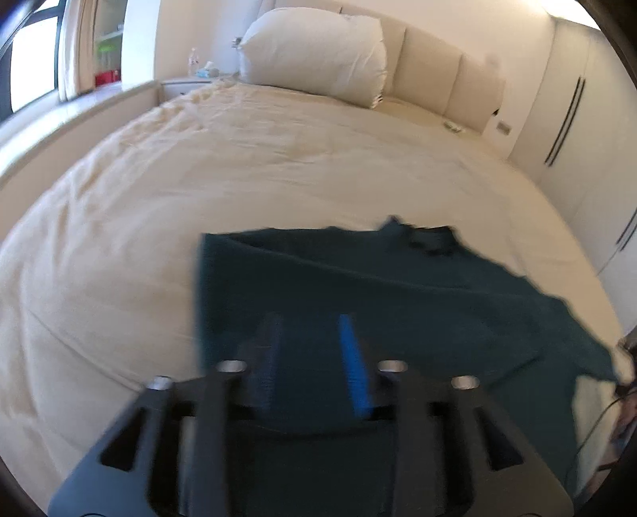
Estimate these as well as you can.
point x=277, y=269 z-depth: 20.8 centimetres
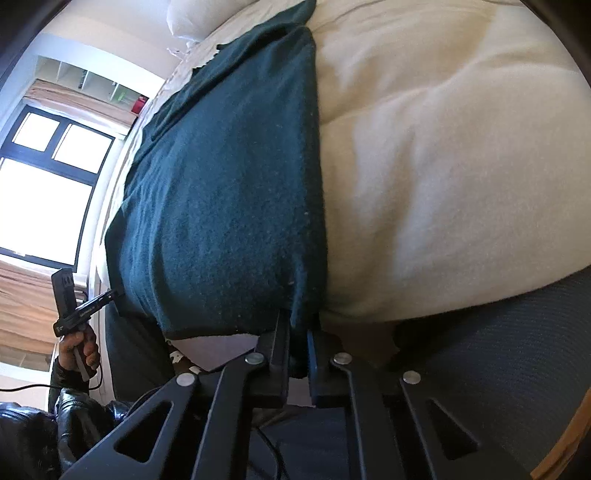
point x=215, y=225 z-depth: 14.1 centimetres
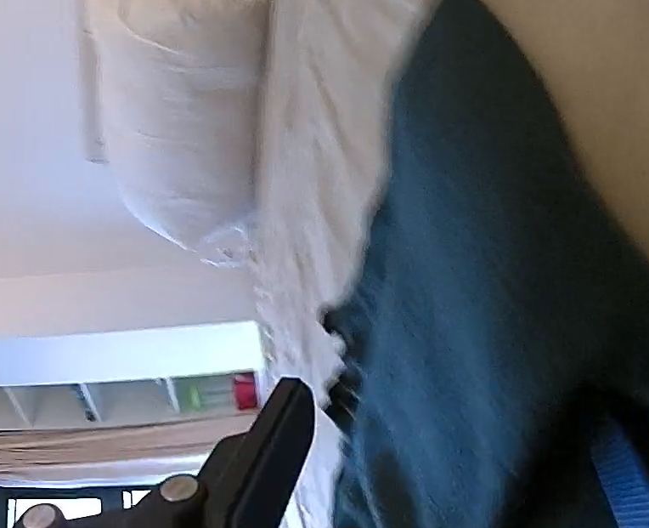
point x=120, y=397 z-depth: 281.4 centimetres
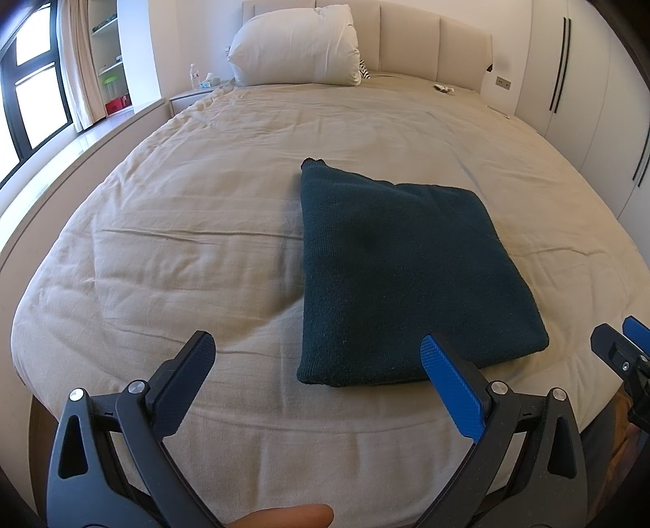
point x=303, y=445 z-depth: 16.9 centimetres
